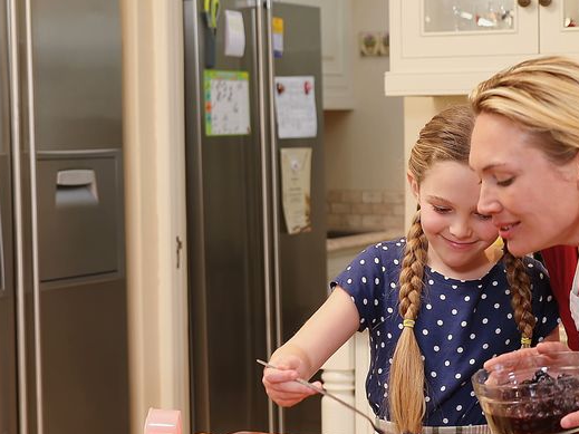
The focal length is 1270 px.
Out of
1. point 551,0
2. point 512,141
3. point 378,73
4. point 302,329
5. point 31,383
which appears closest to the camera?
point 512,141

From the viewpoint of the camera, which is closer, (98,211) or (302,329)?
(302,329)

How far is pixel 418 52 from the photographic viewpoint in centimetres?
334

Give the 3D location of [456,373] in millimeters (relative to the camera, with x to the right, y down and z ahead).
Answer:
(279, 261, 2103)

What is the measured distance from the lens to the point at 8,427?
3760mm

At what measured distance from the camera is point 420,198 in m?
2.04

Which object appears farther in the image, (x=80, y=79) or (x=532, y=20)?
(x=80, y=79)

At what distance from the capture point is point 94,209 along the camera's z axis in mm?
4008

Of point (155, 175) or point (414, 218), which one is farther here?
point (155, 175)

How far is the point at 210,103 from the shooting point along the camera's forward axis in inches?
174

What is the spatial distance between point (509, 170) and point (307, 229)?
10.9ft

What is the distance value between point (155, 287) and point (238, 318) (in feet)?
1.59

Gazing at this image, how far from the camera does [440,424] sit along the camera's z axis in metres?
2.10

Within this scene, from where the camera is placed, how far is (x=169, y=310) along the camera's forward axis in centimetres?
427

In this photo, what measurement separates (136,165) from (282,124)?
0.82m

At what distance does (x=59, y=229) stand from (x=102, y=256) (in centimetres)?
22

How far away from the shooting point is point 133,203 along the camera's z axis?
13.8 ft

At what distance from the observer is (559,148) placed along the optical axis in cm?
163

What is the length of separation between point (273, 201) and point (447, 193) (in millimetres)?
2790

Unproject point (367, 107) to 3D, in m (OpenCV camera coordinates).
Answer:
(0.37, -0.51, 5.91)

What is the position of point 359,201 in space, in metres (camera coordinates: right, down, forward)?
(0.33, -0.07, 5.96)

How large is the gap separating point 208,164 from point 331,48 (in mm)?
1590

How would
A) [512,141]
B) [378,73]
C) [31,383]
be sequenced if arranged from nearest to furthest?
[512,141] < [31,383] < [378,73]
